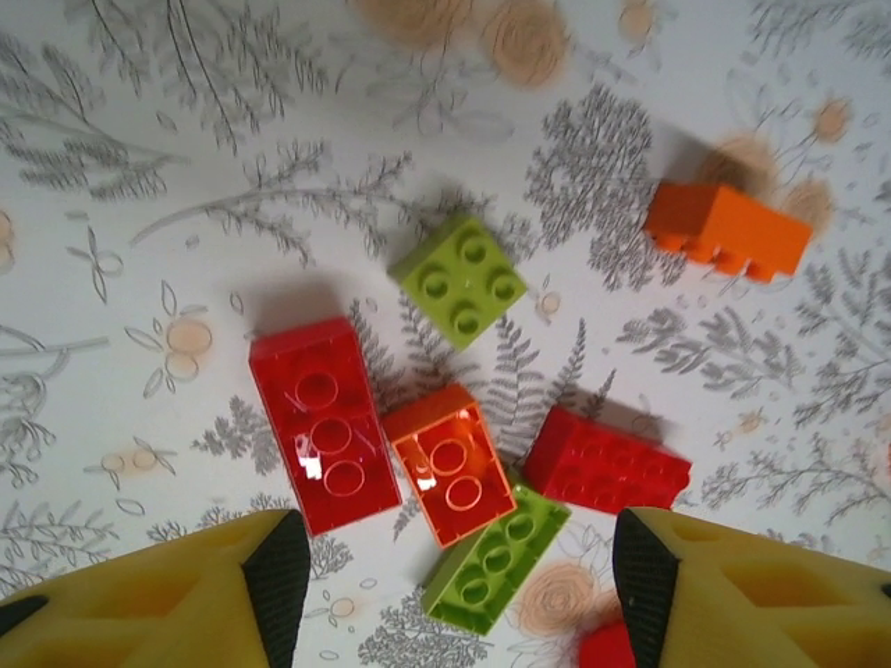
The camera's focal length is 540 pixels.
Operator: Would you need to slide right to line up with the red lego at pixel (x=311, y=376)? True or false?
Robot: false
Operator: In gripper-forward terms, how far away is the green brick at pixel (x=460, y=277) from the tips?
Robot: Around 9.2 cm to go.
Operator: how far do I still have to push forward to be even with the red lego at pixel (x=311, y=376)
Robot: 6.9 cm more.
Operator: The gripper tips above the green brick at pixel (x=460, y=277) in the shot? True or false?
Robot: False.
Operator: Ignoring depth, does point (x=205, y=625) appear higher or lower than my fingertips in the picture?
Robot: In the picture, point (x=205, y=625) appears lower than the fingertips.
